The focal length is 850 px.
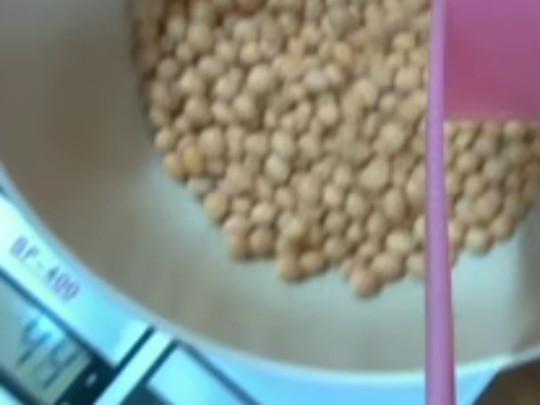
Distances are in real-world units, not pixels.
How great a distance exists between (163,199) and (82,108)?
2.8 cm

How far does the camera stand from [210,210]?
0.709 feet

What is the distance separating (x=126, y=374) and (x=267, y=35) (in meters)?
0.098

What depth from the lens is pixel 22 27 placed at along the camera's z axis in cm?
20.0

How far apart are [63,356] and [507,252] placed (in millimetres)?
123

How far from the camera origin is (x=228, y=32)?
22.5cm

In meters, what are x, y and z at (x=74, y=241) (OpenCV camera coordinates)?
(-0.035, 0.008, 0.168)

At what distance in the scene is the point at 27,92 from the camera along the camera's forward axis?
0.195 meters

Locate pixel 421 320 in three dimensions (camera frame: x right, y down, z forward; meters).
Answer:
(0.034, 0.026, 0.186)

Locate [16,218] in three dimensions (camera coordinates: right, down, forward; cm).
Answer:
(-6.7, 0.5, 24.8)

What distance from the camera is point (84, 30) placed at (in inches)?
8.69

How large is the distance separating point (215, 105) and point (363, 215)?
1.83 inches

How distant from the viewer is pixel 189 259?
204 mm

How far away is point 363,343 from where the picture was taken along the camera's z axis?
0.557ft

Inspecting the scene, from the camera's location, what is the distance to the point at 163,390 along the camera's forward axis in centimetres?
23.6

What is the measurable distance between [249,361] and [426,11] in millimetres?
111

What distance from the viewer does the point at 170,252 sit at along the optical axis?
20.3cm
